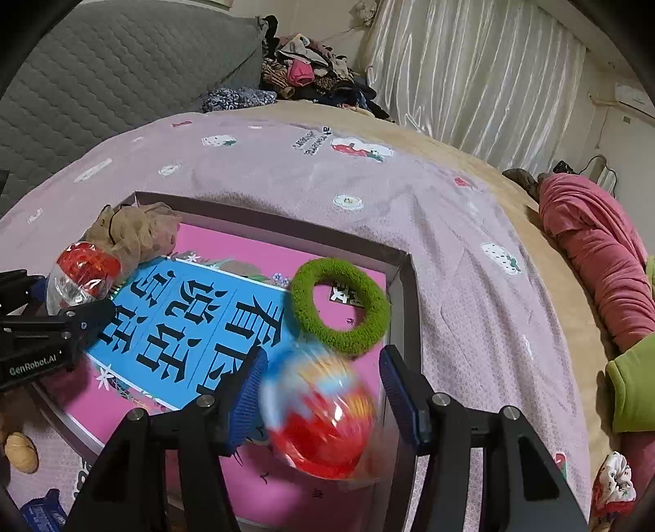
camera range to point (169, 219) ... 19.5 centimeters
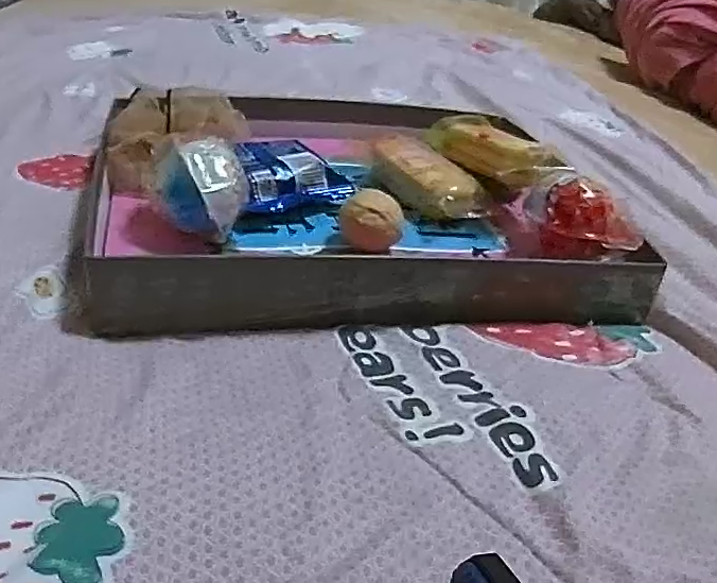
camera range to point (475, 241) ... 38.1 centimeters
